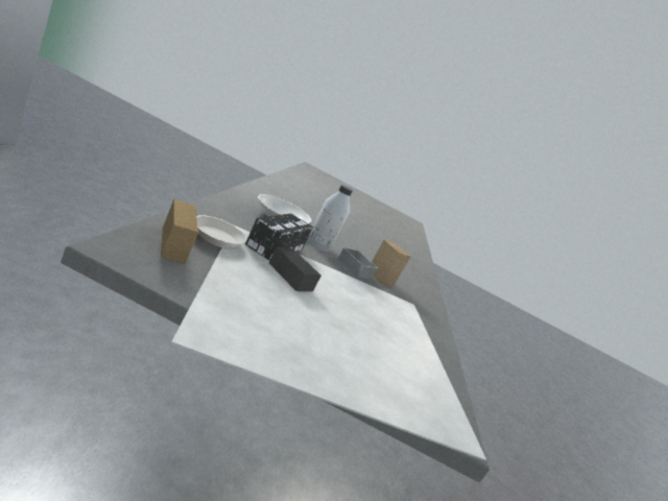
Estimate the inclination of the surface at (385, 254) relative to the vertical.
About 0°
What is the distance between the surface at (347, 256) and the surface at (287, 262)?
About 25.7 cm
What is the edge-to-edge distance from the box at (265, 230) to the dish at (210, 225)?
About 0.7 cm
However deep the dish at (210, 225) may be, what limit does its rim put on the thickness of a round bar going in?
About 9.3 cm
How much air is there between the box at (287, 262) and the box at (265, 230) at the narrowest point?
About 0.8 cm
